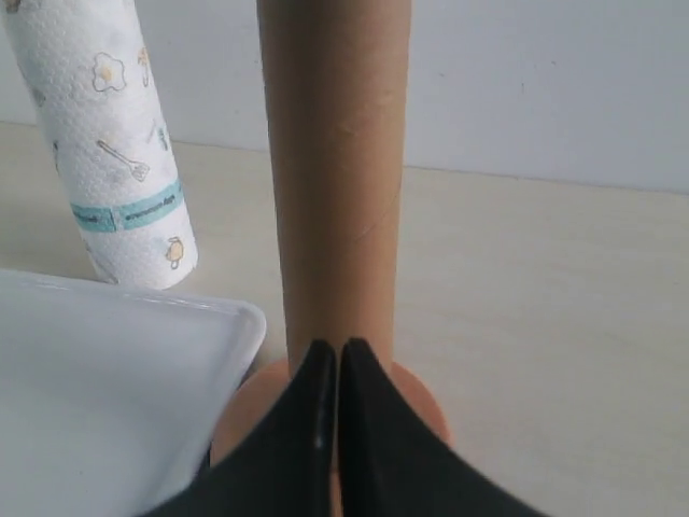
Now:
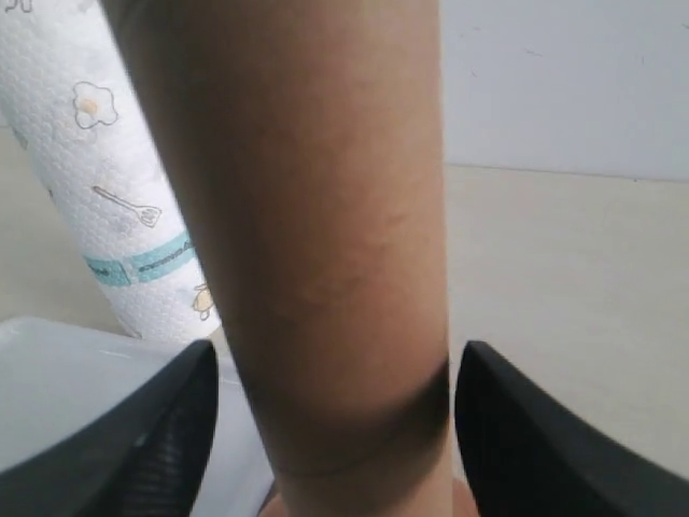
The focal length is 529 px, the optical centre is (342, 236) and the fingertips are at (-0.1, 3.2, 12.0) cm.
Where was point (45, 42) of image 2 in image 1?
[79, 18]
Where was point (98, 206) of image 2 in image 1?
[99, 158]
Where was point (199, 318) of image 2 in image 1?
[170, 266]
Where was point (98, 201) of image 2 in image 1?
[100, 154]
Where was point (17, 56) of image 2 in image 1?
[54, 27]
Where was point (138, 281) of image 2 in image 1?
[123, 228]
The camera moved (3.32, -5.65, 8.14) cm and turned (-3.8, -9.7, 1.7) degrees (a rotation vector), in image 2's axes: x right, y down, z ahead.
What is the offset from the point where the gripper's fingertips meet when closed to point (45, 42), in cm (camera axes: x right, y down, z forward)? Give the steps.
In image 1: (79, 18)
Lens distortion: small
With the camera's turn undone = (79, 18) rotated by (3.8, 9.7, -1.7) degrees = (171, -1)
Shift in x = 171 - 45 = 126 px
Pixels from centre = 171 - 342 = -171 px
Depth = (focal length * move right - pixels from centre * move ahead) / shift = (529 * 3.32 - (-171) * 8.14) / 126 = (1756.28 - (-1391.94)) / 126 = 3148.22 / 126 = 25.0 cm
Right of the camera ~ -13.9 cm
Down from the camera ~ -9.1 cm
Offset = (right, down, depth) - fingertips = (-13.9, -9.1, 25.0) - (-0.1, 3.2, 12.0) = (-13.8, -12.3, 13.0) cm
Would closing now pinch that exact spot? no
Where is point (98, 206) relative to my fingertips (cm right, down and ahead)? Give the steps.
In image 1: (99, 158)
Lens distortion: small
With the camera's turn undone = (99, 158) rotated by (3.8, 9.7, -1.7) degrees = (196, 133)
Shift in x = 196 - 98 = 98 px
Pixels from centre = 196 - 342 = -146 px
Depth = (focal length * move right - pixels from centre * move ahead) / shift = (529 * 3.32 - (-146) * 8.14) / 98 = (1756.28 - (-1188.44)) / 98 = 2944.72 / 98 = 30.0 cm
Right of the camera = (x - centre x) * depth / focal length = (98 - 342) * 30.0 / 529 = -13.8 cm
Down from the camera = (y - centre y) * depth / focal length = (206 - 236) * 30.0 / 529 = -1.7 cm
Offset = (right, down, depth) - fingertips = (-13.8, -1.7, 30.0) - (-0.1, 3.2, 12.0) = (-13.7, -4.9, 18.0) cm
Would closing now pinch that exact spot? no
